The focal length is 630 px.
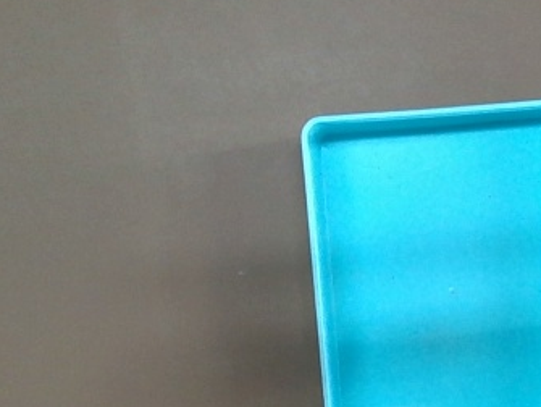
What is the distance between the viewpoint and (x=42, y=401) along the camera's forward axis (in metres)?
0.597

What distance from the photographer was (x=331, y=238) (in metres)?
0.556

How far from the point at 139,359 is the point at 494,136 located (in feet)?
1.244

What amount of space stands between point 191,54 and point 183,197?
123mm

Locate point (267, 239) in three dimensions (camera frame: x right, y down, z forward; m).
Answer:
(-0.002, 0.033, 0.562)

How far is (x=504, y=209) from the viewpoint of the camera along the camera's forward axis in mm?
539

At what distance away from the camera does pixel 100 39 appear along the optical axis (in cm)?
56.0

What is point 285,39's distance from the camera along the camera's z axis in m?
0.544

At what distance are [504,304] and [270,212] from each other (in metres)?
0.228

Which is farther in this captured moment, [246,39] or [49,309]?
[49,309]

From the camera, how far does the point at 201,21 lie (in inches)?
21.64

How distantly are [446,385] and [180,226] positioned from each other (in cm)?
28.5

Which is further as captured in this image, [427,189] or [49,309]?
[49,309]

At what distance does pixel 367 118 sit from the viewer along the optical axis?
44.8cm

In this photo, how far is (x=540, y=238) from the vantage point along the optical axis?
0.537m

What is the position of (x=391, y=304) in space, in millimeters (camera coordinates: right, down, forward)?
(110, 92, 557)

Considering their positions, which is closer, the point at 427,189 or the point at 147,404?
the point at 427,189

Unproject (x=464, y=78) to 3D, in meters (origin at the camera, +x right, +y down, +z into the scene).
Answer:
(0.166, -0.107, 0.532)

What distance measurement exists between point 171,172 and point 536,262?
0.335m

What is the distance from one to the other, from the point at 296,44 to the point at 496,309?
0.294 meters

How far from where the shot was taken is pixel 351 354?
0.564 meters
